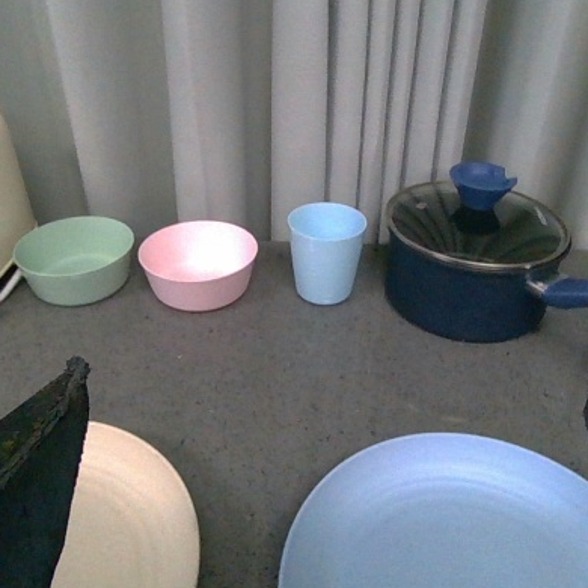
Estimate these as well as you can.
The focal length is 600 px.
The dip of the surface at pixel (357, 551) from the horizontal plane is 16 deg.
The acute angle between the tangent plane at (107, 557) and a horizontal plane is 4 deg.
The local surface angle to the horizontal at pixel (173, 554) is 28 deg.
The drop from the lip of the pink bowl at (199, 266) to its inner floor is 0.04 m.
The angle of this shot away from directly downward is 55 deg.
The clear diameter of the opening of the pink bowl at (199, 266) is 0.11 m.
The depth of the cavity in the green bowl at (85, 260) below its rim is 0.04 m.
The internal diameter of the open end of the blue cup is 0.07 m.
